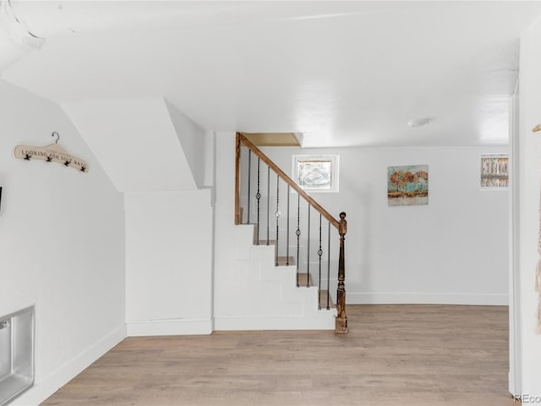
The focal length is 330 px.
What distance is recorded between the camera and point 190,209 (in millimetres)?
3477

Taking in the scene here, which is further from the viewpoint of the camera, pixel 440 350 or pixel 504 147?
pixel 504 147

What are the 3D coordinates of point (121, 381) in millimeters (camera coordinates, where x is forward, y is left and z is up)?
(2486, 1123, -1346)

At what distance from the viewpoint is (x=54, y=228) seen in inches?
92.7

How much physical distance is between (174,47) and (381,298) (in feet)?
13.3

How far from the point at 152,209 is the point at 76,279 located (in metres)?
1.05

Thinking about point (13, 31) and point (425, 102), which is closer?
point (13, 31)

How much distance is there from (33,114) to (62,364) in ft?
5.89

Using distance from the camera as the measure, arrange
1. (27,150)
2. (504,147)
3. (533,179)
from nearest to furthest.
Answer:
(533,179)
(27,150)
(504,147)

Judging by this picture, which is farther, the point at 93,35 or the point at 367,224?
the point at 367,224

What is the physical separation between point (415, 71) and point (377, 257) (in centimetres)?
304

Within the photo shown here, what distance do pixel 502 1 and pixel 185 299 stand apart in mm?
3347

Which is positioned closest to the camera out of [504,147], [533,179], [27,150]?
[533,179]

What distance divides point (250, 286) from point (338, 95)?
2171mm

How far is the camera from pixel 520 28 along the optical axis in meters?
1.49

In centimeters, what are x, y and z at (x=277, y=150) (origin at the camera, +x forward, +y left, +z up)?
(453, -10, 73)

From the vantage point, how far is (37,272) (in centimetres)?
220

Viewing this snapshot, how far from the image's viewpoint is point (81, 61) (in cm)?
181

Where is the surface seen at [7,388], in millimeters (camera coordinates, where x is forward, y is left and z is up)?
(1986, 1584, -1115)

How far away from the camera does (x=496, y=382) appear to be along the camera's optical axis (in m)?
2.41

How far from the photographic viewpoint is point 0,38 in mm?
1256

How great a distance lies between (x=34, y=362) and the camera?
2184 millimetres

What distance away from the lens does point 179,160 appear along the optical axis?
3.04 meters
